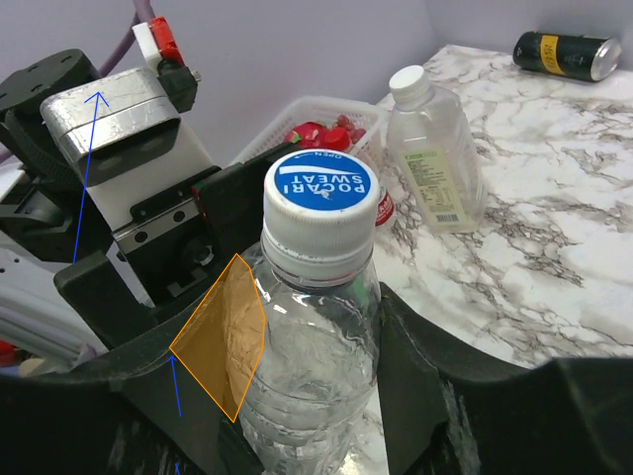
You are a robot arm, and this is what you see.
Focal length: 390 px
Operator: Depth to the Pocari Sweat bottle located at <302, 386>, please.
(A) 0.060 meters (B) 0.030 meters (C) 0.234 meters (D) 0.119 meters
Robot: D
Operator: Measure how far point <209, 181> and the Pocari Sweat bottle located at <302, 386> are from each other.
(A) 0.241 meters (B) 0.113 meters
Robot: B
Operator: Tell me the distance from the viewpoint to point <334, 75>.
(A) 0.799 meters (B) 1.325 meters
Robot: A
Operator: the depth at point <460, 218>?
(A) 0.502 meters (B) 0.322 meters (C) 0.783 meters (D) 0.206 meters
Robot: A
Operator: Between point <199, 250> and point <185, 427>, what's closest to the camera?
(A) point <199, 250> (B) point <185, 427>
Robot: B
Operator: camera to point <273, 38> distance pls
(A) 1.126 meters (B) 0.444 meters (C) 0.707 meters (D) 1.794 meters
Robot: C
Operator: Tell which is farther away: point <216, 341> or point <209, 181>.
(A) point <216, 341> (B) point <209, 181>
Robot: B
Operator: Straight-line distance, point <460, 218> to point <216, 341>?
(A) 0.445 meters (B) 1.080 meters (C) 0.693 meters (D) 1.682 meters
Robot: A
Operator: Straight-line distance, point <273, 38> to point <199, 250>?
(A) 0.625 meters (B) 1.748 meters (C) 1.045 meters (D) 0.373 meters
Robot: A
